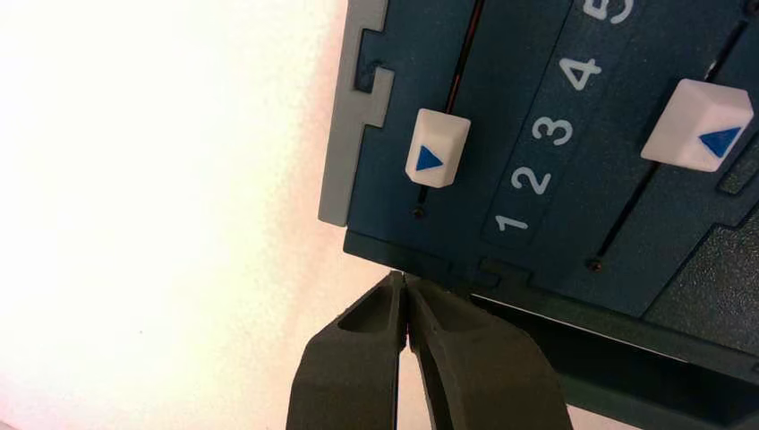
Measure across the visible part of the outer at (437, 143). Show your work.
Real size ≈ 1.8 cm
Endpoints: (427, 186), (445, 114)
Size in pixels = sqrt((445 - 427)^2 + (186 - 114)^2) = 74 px
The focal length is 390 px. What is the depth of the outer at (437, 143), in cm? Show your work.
Depth = focal length * real size / size in pixels = 390 * 1.8 / 74 = 9.5 cm
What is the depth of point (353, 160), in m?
0.114
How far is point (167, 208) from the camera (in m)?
0.262
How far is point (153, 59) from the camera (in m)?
0.211
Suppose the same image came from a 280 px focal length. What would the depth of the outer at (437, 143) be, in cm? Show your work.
Depth = focal length * real size / size in pixels = 280 * 1.8 / 74 = 6.8 cm
